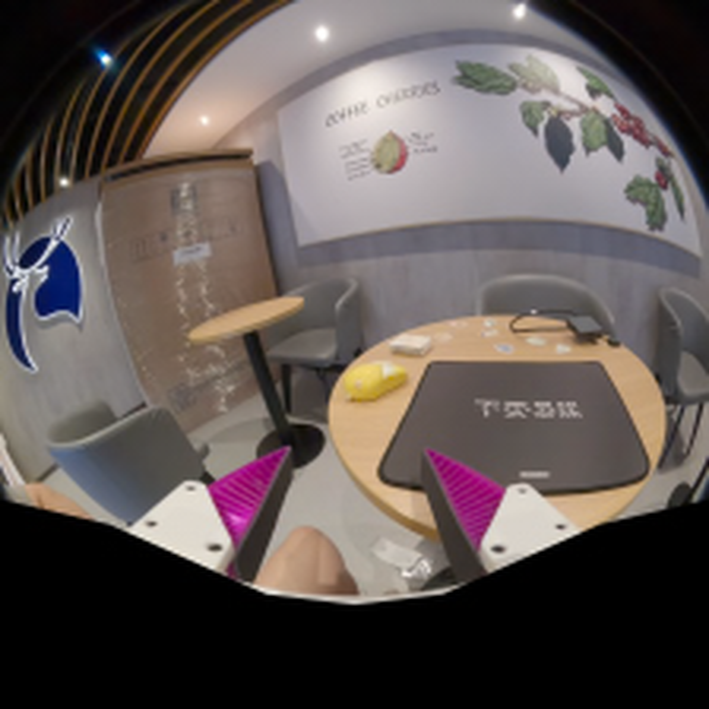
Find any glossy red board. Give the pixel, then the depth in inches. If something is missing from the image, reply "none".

none

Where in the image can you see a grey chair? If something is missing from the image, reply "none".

(144, 463)

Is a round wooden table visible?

Yes

